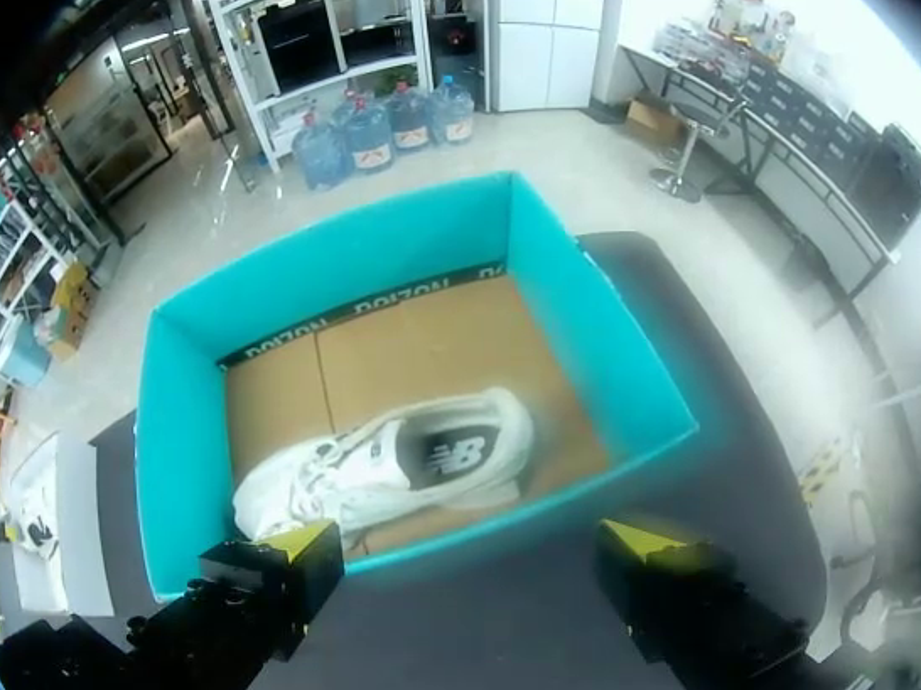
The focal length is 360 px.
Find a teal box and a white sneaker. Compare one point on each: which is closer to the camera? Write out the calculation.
Teal box: at (395, 242), depth ~ 33.1 cm
White sneaker: at (456, 452), depth ~ 29.5 cm
Depths: 29.5 < 33.1
Closer to the camera: white sneaker
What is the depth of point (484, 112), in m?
2.06
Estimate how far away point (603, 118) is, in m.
2.04
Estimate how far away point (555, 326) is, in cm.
35.5
